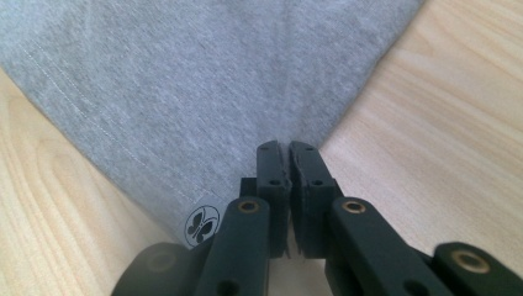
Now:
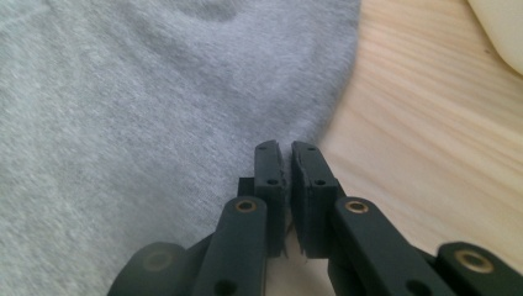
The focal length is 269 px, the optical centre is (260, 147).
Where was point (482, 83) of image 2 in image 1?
out of view
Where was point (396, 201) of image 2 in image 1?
[495, 124]
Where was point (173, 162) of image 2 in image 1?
[279, 73]
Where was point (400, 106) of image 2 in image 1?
[508, 39]
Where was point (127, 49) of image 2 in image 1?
out of view
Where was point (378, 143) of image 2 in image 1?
[480, 72]
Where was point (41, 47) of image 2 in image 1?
out of view
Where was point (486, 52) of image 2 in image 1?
out of view
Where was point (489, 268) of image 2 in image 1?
on the gripper
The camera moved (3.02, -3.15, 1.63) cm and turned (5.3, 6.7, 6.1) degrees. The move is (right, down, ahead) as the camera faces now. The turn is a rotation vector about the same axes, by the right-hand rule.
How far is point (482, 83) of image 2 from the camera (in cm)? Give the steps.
In image 1: out of view, so can't triangulate
Depth: about 13.7 cm
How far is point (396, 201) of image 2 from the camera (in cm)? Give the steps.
In image 1: (495, 124)
Lens distortion: small
With the camera's turn undone = (495, 124) rotated by (-5.3, -6.7, -6.1) degrees = (441, 129)
Disparity in y = 129 - 201 = -72 px
Pixels from centre = 129 - 147 = -18 px
Depth = (focal length * move down - pixels from centre * move ahead) / disparity = (269 * (-3.15) - (-18) * 1.63) / (-72) = (-847.35 - (-29.34)) / (-72) = -818.01 / (-72) = 11.4 cm
